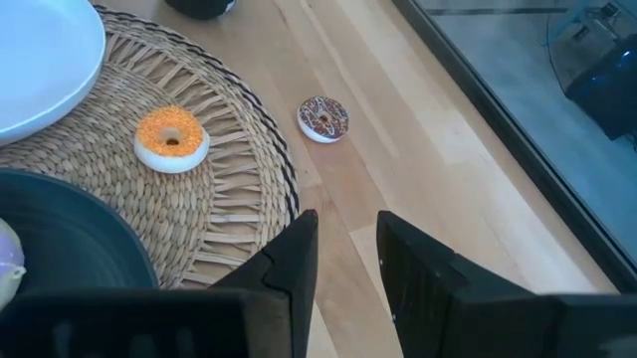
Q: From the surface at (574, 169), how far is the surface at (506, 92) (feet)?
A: As the crow flies, the surface at (574, 169) to the surface at (506, 92) is 2.1 ft.
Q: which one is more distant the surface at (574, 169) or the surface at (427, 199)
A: Looking at the surface at (574, 169) and the surface at (427, 199), the one further back is the surface at (574, 169).
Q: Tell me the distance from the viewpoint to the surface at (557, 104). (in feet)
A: The scene depth at the surface at (557, 104) is 7.5 ft.
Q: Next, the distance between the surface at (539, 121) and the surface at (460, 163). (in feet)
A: Straight-line distance, the surface at (539, 121) to the surface at (460, 163): 7.3 ft.
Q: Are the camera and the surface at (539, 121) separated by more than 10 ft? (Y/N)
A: N
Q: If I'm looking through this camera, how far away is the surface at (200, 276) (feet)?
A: Seen from the camera, the surface at (200, 276) lies at a depth of 0.7 ft.
